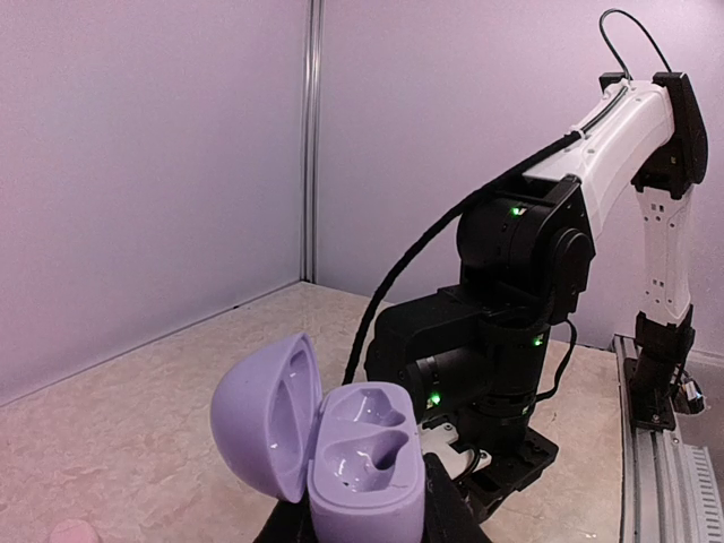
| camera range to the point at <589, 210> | 22.4 centimetres. |
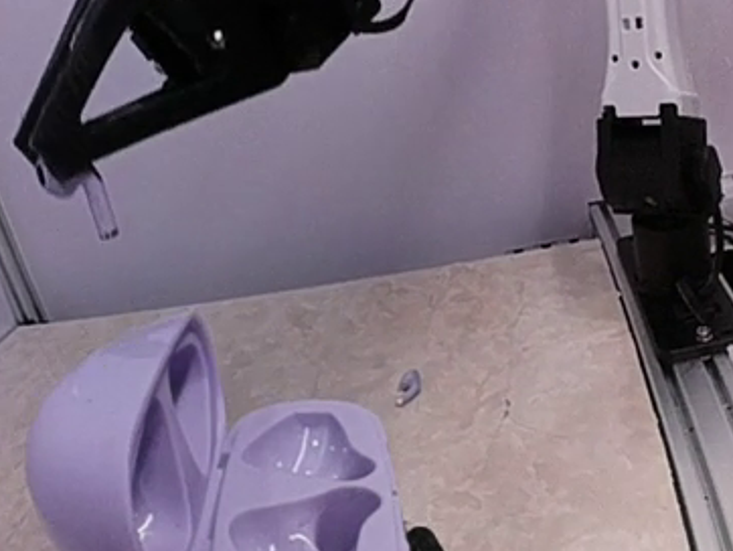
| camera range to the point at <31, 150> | 19.3 centimetres. |
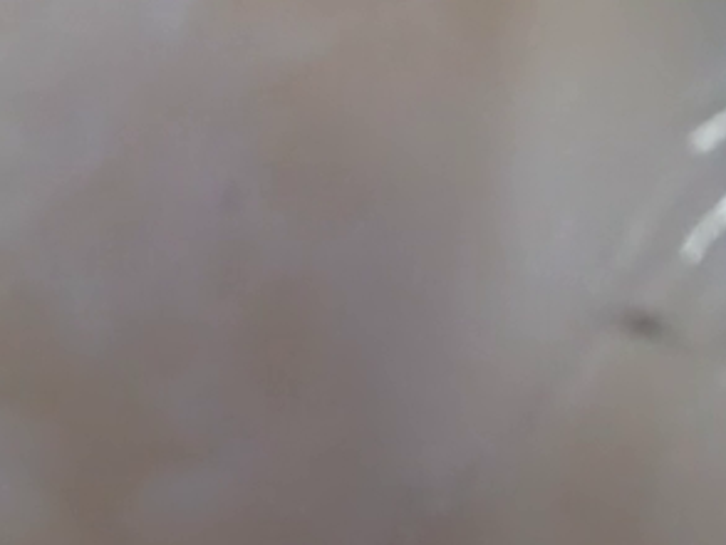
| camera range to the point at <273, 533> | 7.4 centimetres. |
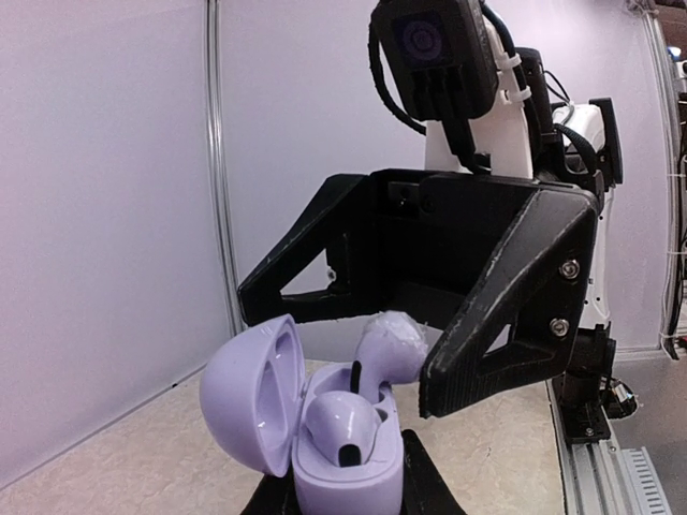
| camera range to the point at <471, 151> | 14.6 centimetres. |
